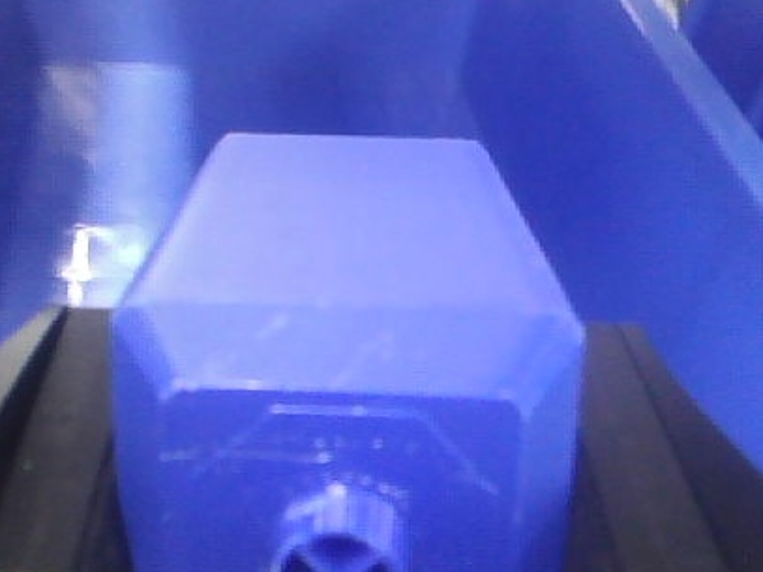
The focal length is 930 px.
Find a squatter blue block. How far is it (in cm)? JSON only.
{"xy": [347, 336], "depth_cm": 8.2}
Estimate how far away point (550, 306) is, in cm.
8.7
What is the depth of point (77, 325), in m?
0.108
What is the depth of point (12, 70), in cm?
54.2
